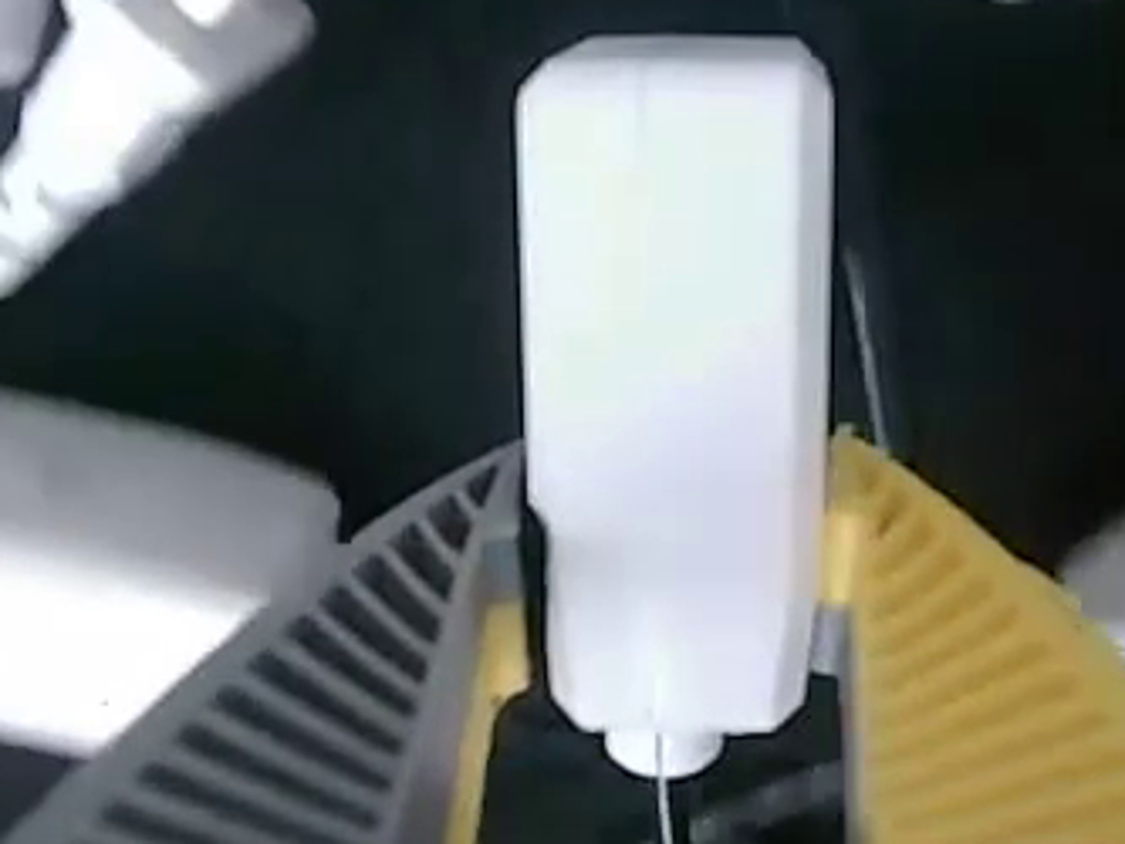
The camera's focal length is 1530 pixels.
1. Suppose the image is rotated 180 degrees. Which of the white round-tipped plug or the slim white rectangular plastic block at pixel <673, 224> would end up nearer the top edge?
the slim white rectangular plastic block
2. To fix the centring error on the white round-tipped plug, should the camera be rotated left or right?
left
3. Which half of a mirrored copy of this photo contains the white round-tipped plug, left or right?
right
